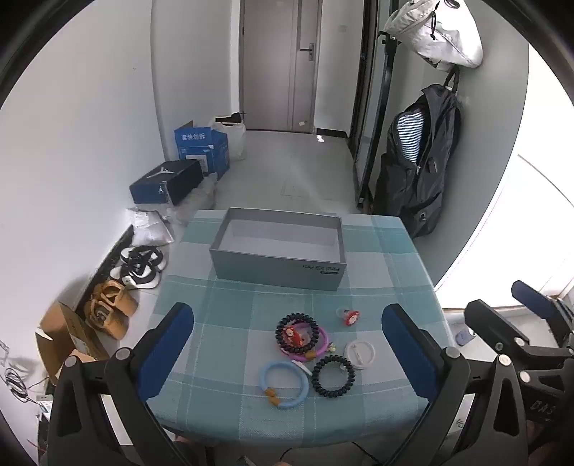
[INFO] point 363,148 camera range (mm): 1285
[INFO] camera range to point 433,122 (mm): 379
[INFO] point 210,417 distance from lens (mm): 179
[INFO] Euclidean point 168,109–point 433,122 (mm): 1403
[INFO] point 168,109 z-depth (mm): 1055
